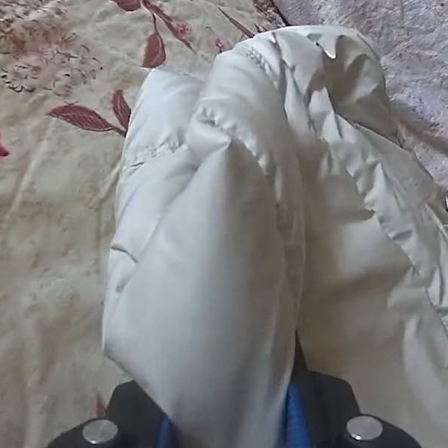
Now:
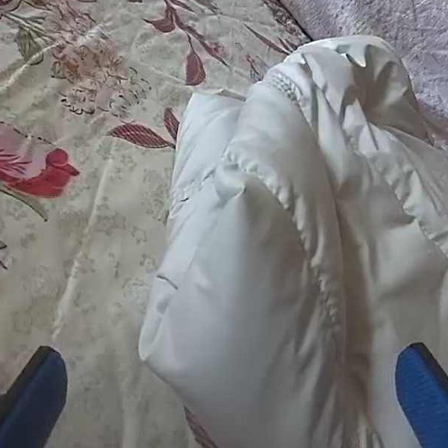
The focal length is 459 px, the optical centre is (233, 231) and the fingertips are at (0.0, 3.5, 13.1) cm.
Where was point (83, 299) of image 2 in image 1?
out of view
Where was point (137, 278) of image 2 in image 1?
[56, 269]
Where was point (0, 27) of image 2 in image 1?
out of view
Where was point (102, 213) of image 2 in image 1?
[27, 197]
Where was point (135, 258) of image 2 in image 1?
[58, 248]
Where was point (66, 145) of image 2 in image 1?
out of view
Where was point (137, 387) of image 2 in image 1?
[45, 385]
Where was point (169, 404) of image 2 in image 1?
[78, 405]
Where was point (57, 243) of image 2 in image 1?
out of view
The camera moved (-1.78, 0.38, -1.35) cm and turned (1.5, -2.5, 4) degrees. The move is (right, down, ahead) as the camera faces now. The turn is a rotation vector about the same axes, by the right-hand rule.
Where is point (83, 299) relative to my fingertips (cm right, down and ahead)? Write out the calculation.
Match in image 1: out of view, so can't triangulate
Depth: about 14.9 cm
Right of the camera: about -5.1 cm
Down from the camera: about 2.3 cm
Offset = (right, down, depth) - fingertips = (-5.1, 2.3, 14.9) - (0.0, 3.5, 13.1) = (-5.1, -1.2, 1.8) cm
Between the fingers? no
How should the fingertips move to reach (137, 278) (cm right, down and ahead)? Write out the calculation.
Match in image 1: (56, 269)
Lens distortion: too large to triangulate
Depth: about 16.9 cm
Right of the camera = (x - centre x) * depth / focal length = (137 - 233) * 16.9 / 459 = -3.5 cm
Down from the camera = (y - centre y) * depth / focal length = (278 - 231) * 16.9 / 459 = 1.7 cm
Offset = (right, down, depth) - fingertips = (-3.5, 1.7, 16.9) - (0.0, 3.5, 13.1) = (-3.5, -1.8, 3.8) cm
Between the fingers? no
